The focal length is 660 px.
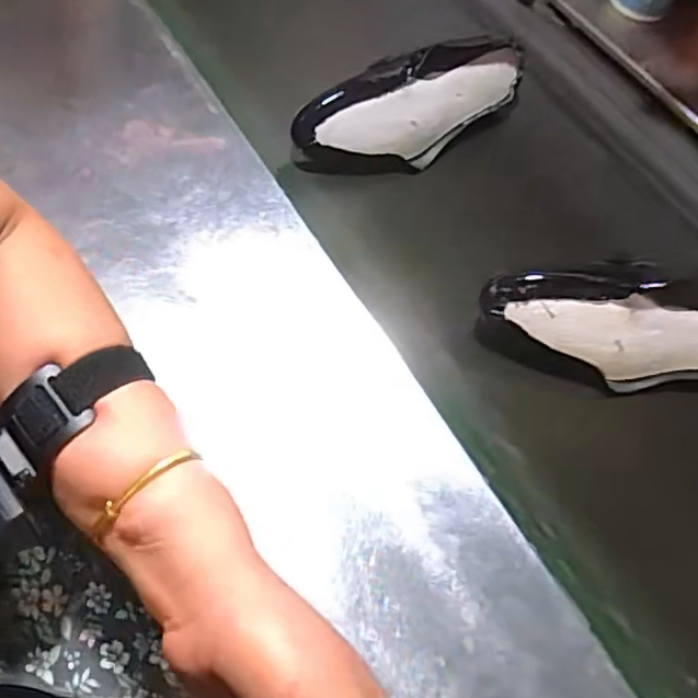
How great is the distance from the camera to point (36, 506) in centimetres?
39.1

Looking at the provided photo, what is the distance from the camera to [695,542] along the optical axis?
2.597 ft

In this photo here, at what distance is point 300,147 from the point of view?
651 mm

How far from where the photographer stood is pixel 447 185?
72.4 cm

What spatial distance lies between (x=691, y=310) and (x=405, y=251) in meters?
0.27

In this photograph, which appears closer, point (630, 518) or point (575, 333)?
point (575, 333)

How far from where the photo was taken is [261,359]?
20.56 inches

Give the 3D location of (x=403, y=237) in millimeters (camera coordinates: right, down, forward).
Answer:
(55, -121, 720)

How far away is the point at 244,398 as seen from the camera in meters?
0.51

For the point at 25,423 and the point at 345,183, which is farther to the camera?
the point at 345,183

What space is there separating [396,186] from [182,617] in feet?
1.77

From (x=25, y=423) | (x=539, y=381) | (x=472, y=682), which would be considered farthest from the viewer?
(x=539, y=381)

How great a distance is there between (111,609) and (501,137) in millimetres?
630

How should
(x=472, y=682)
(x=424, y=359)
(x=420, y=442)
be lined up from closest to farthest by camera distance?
(x=472, y=682)
(x=420, y=442)
(x=424, y=359)

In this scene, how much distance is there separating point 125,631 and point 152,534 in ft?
0.47

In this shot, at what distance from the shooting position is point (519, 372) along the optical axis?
633mm

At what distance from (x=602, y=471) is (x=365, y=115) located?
1.564ft

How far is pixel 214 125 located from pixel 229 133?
0.02 metres

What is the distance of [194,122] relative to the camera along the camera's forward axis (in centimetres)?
62.1

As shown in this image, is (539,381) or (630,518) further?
(630,518)

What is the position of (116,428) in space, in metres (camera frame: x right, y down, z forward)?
(-0.102, 0.035, 0.277)

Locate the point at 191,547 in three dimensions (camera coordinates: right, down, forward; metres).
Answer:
(-0.064, 0.079, 0.256)

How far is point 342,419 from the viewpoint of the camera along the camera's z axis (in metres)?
0.51
